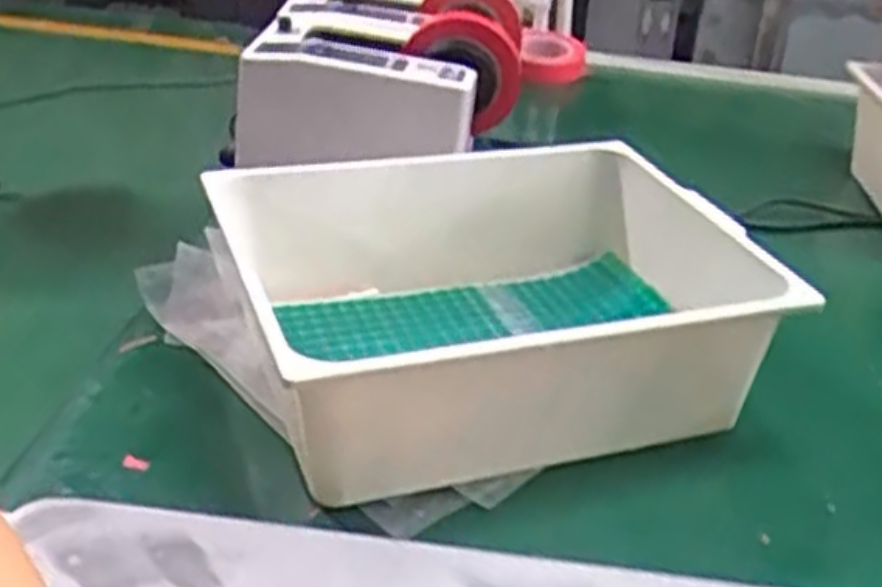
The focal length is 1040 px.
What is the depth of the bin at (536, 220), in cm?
75.2
